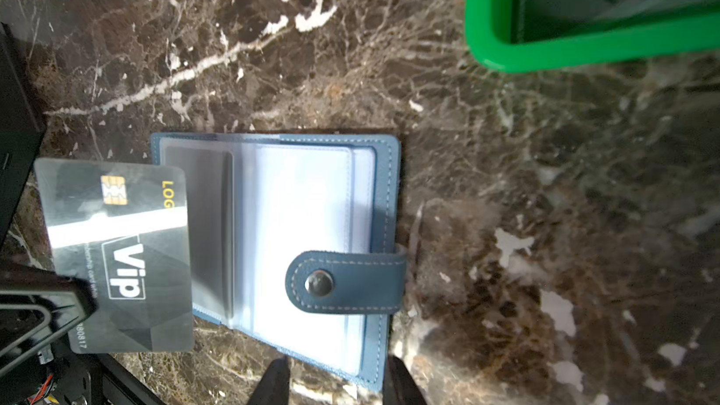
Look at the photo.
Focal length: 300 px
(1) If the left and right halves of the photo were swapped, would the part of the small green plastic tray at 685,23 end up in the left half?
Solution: yes
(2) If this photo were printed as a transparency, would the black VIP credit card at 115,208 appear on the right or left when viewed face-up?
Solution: left
